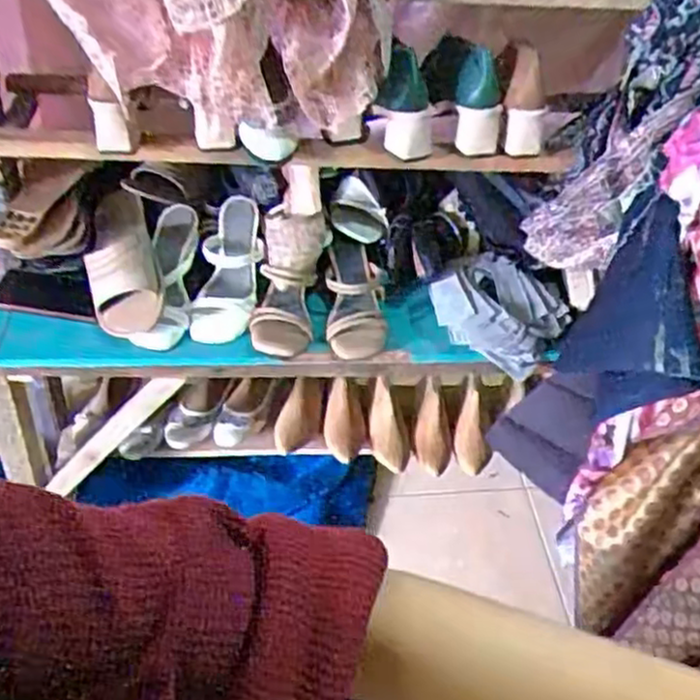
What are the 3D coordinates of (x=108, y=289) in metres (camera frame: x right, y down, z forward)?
(-0.330, -0.083, 1.016)

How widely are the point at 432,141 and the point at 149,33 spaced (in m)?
0.386

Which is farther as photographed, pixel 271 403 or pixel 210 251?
pixel 271 403

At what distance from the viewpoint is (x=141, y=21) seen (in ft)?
2.419

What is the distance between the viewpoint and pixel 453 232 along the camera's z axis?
1108mm

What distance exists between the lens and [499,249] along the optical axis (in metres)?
1.079

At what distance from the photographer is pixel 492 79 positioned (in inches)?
38.06

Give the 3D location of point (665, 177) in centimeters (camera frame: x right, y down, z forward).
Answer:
(32.1, -17.5, 75.4)

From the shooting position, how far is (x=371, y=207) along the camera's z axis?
3.557 feet

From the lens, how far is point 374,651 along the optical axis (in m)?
0.328

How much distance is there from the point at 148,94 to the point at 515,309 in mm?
575

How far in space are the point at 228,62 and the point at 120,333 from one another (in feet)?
1.377

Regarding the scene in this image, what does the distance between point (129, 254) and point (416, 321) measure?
1.386 feet

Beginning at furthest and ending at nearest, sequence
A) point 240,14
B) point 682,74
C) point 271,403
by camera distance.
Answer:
point 271,403 → point 682,74 → point 240,14

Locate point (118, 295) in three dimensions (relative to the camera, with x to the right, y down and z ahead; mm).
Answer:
(-316, -74, 1011)

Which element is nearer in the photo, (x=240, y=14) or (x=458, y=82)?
(x=240, y=14)

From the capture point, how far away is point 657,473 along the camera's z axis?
82.5cm

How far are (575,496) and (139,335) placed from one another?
23.68 inches

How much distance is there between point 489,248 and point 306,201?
0.283m

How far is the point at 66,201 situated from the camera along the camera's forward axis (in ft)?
3.470

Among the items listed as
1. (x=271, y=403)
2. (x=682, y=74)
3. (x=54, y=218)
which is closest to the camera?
(x=682, y=74)

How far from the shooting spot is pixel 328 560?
332mm

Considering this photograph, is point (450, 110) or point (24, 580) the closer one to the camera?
point (24, 580)
